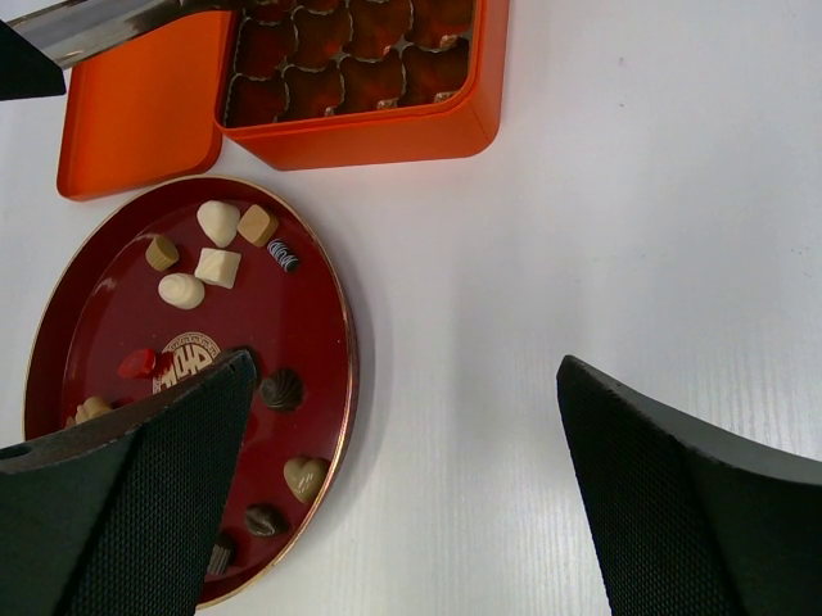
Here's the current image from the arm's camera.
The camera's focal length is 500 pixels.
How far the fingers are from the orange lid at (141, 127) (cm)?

I estimate 42.4 cm.

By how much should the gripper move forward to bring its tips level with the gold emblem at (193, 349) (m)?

Estimated 0.134 m.

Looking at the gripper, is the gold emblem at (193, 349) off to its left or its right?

For the gold emblem at (193, 349), it's left.

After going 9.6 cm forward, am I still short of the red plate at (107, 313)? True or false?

true

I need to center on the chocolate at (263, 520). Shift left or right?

Should be left.

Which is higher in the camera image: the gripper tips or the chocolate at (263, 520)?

In the camera image, the gripper tips appear higher than the chocolate at (263, 520).

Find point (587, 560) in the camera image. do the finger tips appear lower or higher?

The finger tips are higher in the camera image.

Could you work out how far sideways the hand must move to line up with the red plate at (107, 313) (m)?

0.255 m to the left, approximately.

